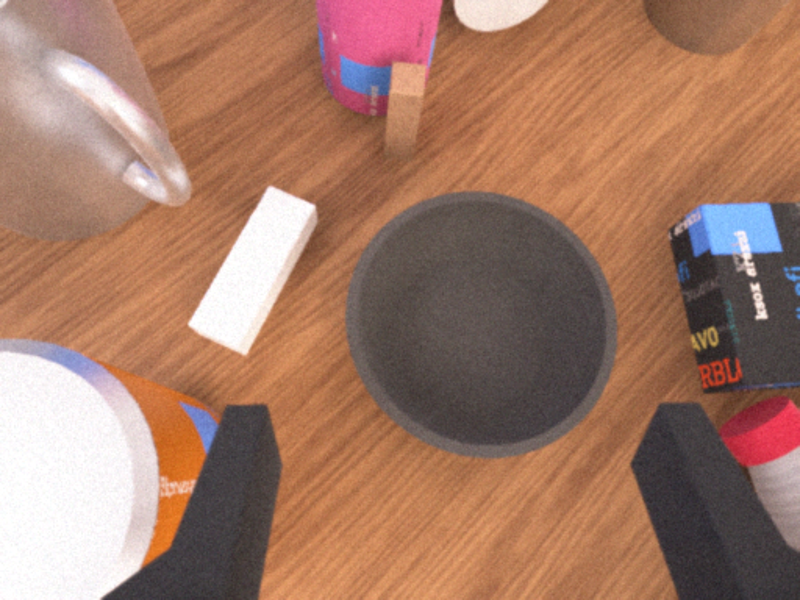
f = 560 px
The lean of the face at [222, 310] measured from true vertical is 90°.
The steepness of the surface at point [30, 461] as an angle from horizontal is 0°.
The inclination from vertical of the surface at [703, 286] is 0°.
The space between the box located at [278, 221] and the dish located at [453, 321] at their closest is 3.5 centimetres.
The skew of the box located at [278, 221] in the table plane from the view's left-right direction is 66°.
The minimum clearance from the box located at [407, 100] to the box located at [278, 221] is 4.6 centimetres.
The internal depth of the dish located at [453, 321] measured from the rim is 3.1 centimetres.
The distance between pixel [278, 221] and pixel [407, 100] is 7.3 centimetres.
